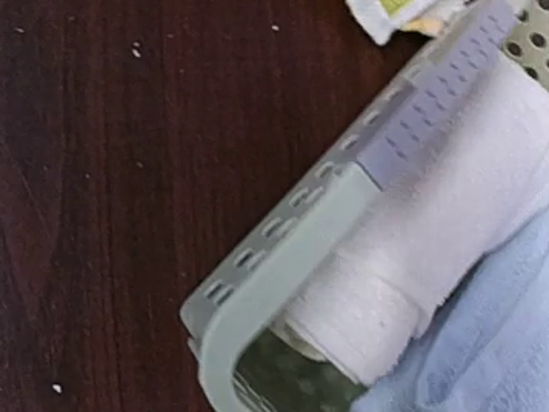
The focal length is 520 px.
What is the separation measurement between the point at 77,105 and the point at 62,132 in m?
0.01

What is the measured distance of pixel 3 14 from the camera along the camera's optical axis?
166mm

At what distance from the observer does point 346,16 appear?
218mm

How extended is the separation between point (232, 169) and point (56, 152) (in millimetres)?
67

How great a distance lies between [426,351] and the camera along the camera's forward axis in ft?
0.60

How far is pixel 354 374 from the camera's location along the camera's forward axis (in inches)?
6.20

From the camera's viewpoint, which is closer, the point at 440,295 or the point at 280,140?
the point at 440,295

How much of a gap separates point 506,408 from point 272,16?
177 mm

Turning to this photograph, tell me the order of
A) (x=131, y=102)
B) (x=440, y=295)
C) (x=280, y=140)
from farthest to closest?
(x=280, y=140), (x=131, y=102), (x=440, y=295)

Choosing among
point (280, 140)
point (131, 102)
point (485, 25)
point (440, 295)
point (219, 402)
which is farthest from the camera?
point (280, 140)

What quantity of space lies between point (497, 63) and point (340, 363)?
122mm

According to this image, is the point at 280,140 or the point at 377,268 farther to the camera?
the point at 280,140

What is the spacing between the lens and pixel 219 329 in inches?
4.42

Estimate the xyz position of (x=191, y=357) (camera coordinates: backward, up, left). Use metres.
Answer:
(-0.192, -0.058, 0.031)

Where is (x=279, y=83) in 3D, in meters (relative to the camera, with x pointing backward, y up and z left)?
(-0.206, 0.049, -0.002)

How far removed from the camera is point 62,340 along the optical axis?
0.572 ft

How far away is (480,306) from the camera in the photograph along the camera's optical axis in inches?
7.45

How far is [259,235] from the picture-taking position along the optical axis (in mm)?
185

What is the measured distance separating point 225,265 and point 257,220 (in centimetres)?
2.4

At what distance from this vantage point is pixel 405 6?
220 mm

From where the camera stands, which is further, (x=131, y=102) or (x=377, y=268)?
(x=131, y=102)

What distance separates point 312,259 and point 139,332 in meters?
0.09

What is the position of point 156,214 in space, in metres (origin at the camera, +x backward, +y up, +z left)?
(-0.188, -0.003, 0.043)
